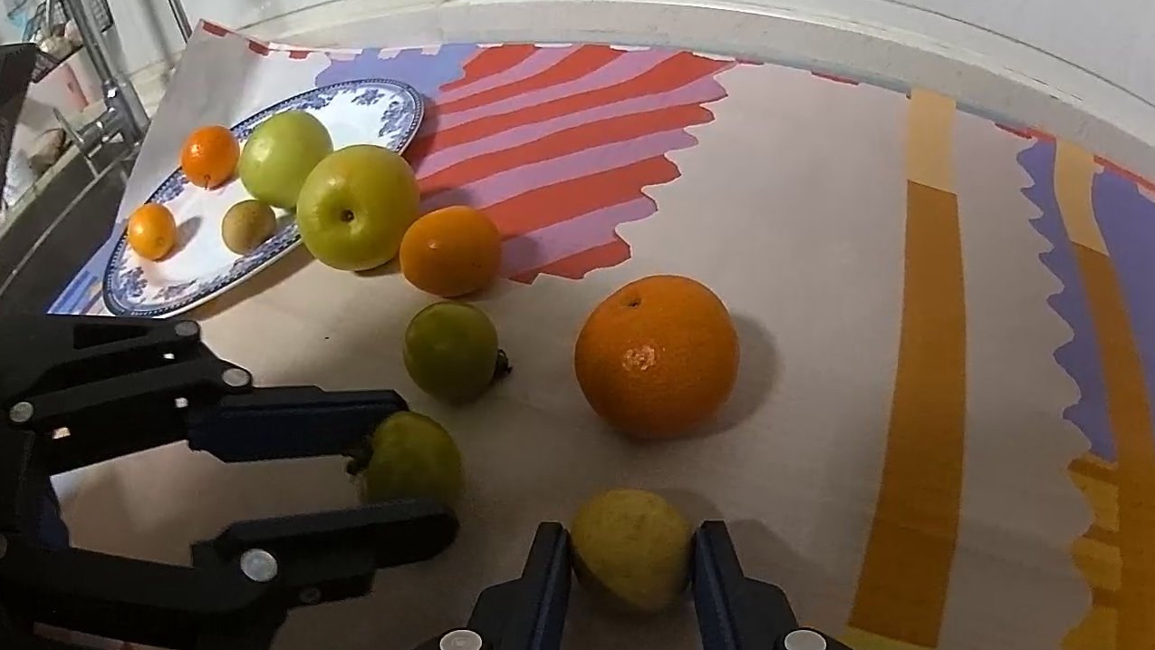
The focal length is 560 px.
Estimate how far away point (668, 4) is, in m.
0.26
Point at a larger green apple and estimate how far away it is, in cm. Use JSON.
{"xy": [358, 204], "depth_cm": 17.1}
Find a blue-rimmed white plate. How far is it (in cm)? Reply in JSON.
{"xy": [358, 110], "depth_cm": 28.2}
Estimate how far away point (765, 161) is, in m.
0.22
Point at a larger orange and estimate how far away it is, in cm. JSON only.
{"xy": [655, 359], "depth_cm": 12.8}
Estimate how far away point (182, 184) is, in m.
0.27
